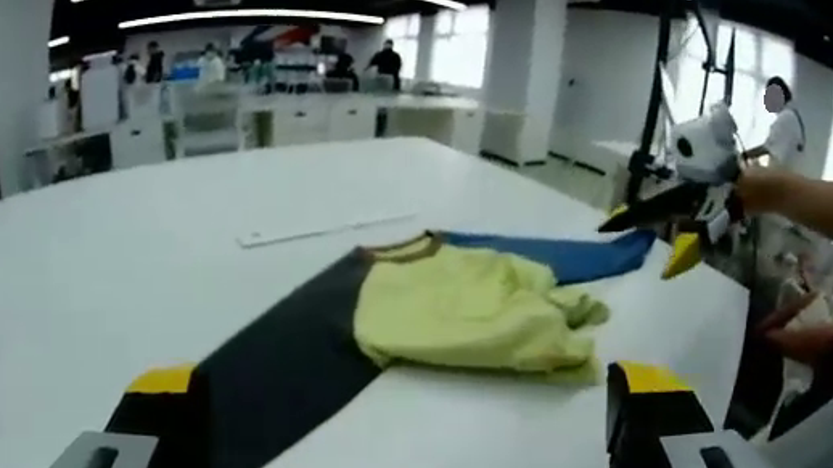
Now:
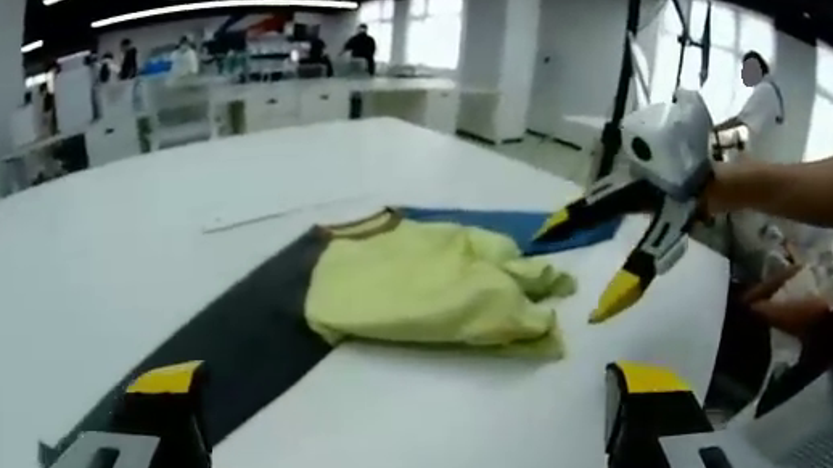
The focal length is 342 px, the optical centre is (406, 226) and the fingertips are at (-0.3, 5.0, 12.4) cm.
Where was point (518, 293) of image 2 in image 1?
[561, 321]
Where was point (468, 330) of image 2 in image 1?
[518, 356]
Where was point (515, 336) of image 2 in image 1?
[558, 363]
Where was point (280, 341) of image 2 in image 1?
[330, 362]
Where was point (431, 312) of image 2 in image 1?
[480, 338]
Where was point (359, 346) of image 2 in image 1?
[408, 370]
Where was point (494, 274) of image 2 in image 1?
[538, 302]
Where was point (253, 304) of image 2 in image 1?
[300, 324]
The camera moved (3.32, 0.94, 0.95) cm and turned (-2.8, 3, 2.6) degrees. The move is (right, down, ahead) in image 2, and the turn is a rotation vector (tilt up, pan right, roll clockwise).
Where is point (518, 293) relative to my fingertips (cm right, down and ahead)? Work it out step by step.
Same point in image 1: (561, 321)
Lens distortion: too large to triangulate
Depth ~ 27.7 cm
Right of the camera ~ 9.6 cm
Down from the camera ~ 5.7 cm
From the fingertips = (right, down, depth) - fingertips = (9.6, 5.7, 27.7) - (-0.3, 5.0, 12.4) = (9.9, 0.7, 15.3) cm
Between the fingers? no
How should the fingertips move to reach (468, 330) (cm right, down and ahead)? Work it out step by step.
Same point in image 1: (518, 356)
Lens distortion: too large to triangulate
Depth ~ 26.7 cm
Right of the camera ~ 5.1 cm
Down from the camera ~ 8.5 cm
From the fingertips = (right, down, depth) - fingertips = (5.1, 8.5, 26.7) - (-0.3, 5.0, 12.4) = (5.4, 3.5, 14.3) cm
Between the fingers? no
